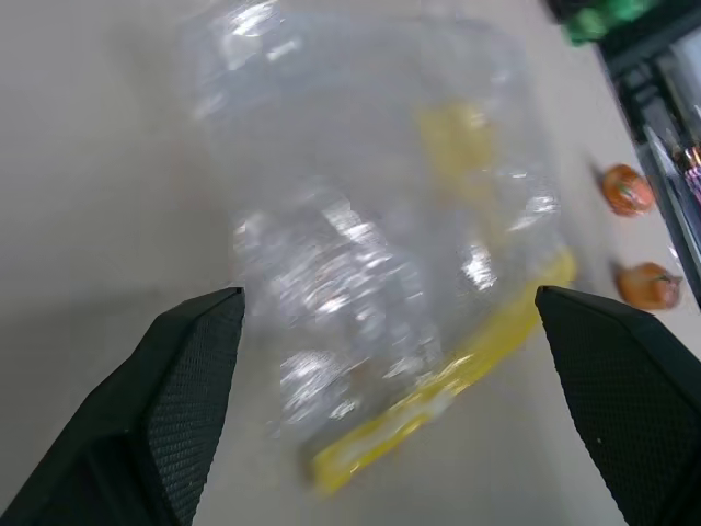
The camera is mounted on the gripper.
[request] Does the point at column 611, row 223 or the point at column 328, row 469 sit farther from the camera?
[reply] The point at column 611, row 223.
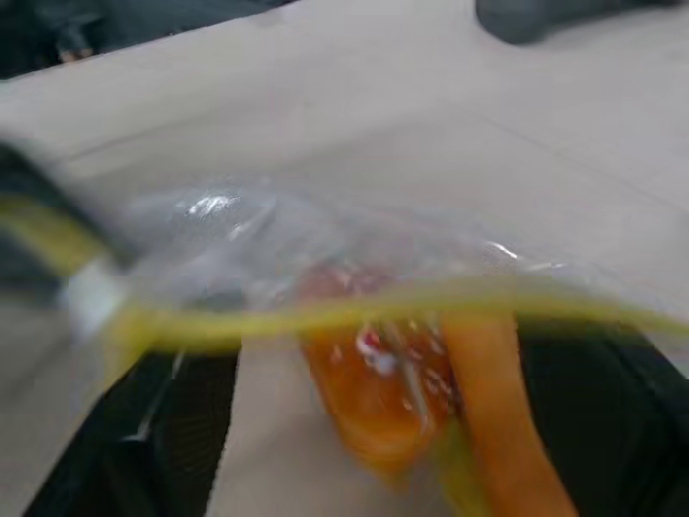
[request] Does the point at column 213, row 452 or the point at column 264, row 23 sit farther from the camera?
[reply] The point at column 264, row 23.
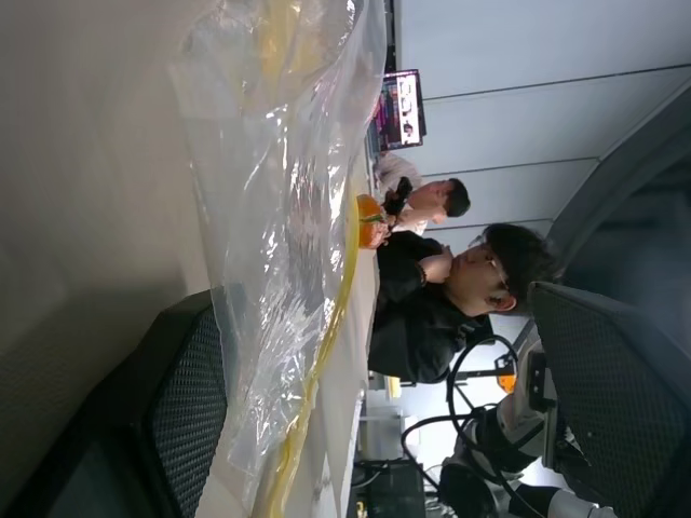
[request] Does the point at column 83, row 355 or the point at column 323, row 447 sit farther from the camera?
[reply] The point at column 323, row 447.
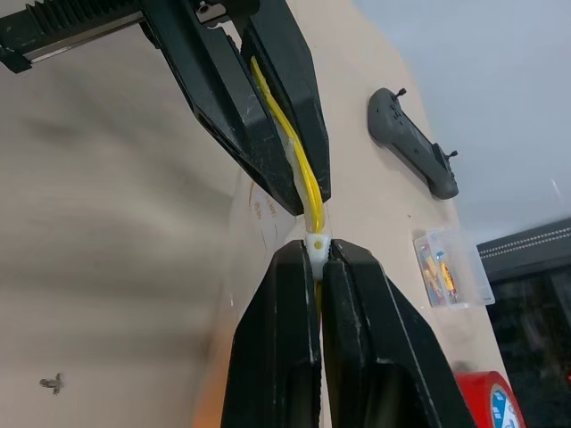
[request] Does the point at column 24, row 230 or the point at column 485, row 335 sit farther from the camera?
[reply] The point at column 485, row 335.
